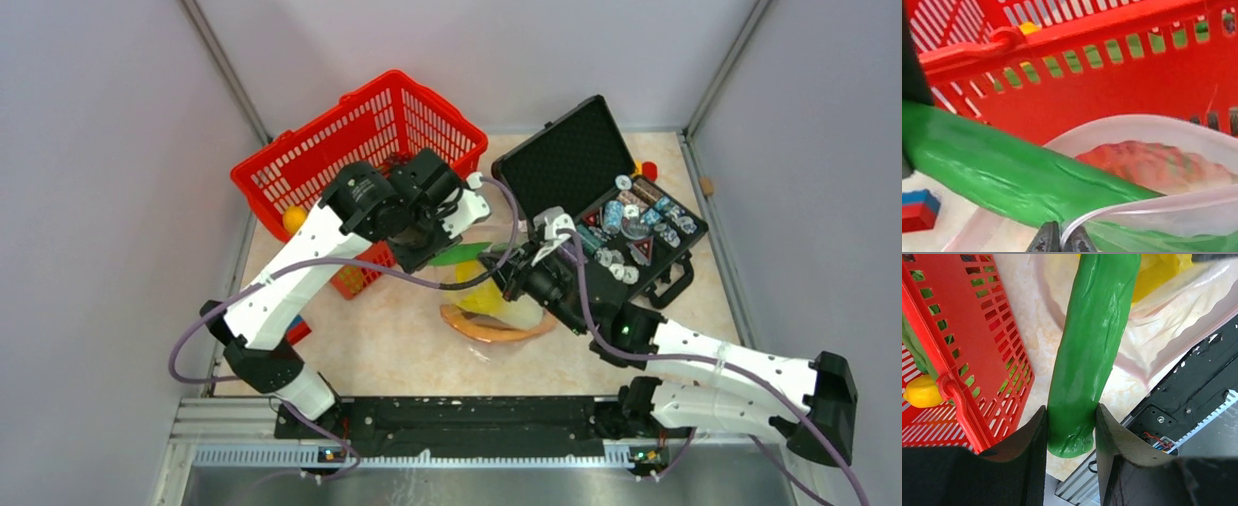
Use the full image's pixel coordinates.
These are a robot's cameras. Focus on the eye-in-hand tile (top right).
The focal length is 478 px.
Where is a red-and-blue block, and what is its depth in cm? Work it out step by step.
Pixel: (909, 211)
Endpoints: (905, 192), (910, 233)
Size in the image = sqrt((910 - 905)**2 + (233 - 192)**2) = 41 px
True size ~ 4.9 cm
Depth = focal length * true size / size in the image = 478 * 4.9 / 41 = 57.1 cm
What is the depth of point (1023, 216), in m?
0.188
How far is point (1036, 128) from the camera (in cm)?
41.1
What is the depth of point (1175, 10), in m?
0.300
